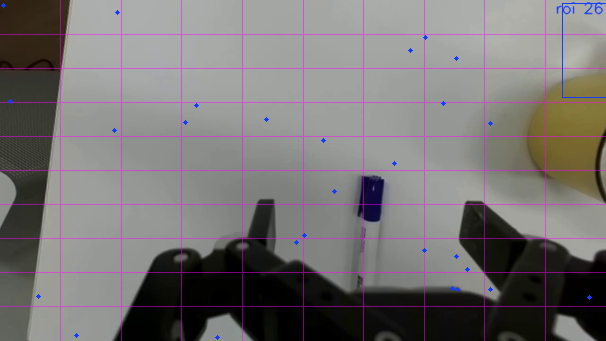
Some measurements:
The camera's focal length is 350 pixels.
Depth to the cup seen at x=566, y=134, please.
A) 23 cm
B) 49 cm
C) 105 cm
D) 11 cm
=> A
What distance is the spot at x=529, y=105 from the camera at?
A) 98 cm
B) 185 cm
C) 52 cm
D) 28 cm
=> D
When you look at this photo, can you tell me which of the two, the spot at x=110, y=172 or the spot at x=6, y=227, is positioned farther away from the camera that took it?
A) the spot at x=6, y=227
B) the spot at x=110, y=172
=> A
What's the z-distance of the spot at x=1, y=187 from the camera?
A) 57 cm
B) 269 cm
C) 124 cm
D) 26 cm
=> A
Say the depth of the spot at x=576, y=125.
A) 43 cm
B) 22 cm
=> B
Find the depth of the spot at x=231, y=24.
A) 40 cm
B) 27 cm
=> B
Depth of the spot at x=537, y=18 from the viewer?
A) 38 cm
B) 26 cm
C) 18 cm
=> B
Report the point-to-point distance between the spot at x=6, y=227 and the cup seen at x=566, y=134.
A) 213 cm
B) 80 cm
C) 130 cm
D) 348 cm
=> B
